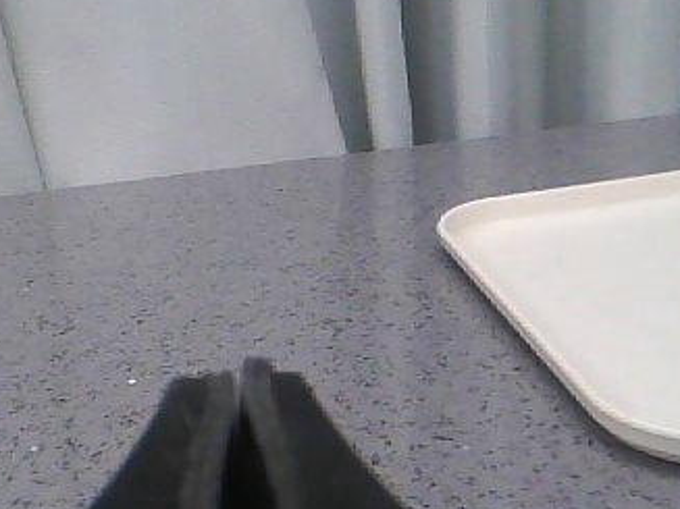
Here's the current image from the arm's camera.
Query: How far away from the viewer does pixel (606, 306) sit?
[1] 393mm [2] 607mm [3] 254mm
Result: [1] 393mm
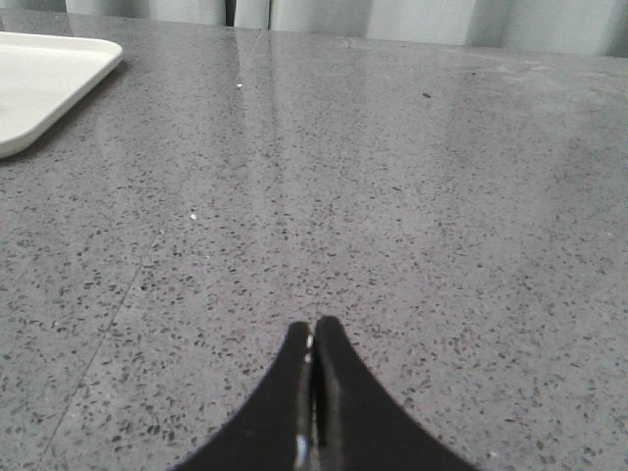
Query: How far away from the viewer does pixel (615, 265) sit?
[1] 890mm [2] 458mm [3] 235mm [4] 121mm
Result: [3] 235mm
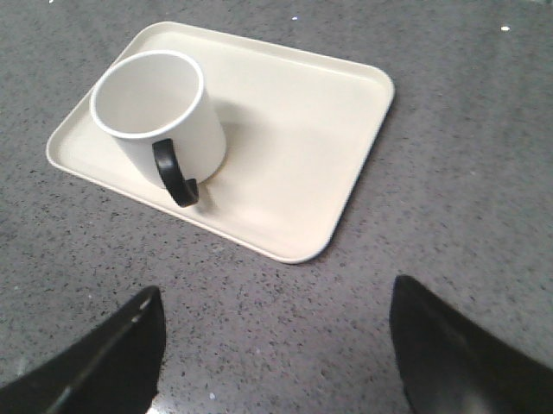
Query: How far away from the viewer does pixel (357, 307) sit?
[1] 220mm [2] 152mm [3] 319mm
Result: [3] 319mm
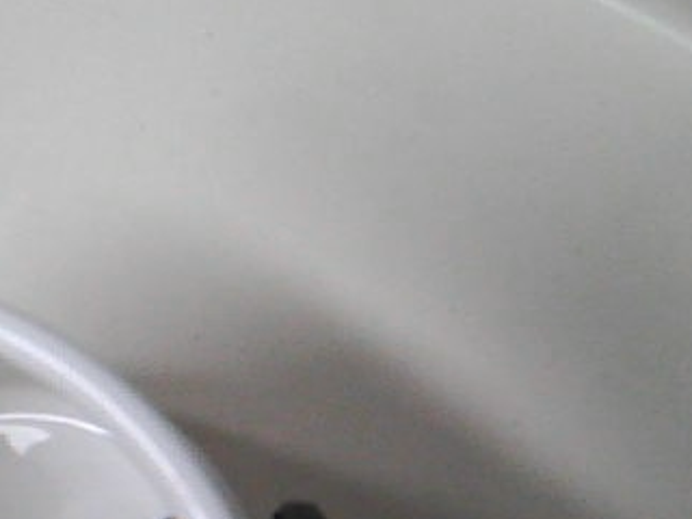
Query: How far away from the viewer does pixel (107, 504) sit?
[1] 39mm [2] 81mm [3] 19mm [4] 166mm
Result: [4] 166mm
